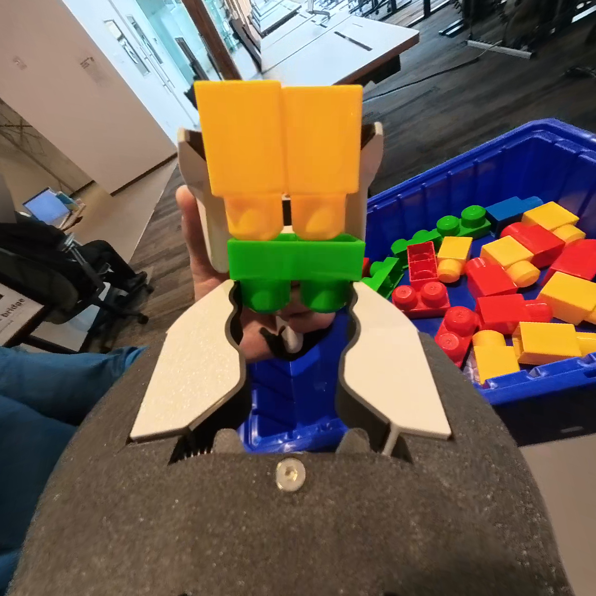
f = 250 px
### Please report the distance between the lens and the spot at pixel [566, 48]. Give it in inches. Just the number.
70.2

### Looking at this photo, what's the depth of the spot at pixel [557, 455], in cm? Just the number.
21.2

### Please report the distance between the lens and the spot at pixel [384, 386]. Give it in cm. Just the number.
7.2

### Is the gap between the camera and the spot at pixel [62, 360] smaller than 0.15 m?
No

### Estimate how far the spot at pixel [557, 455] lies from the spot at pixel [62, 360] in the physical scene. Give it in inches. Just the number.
22.3

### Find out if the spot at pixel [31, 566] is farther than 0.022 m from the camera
Yes

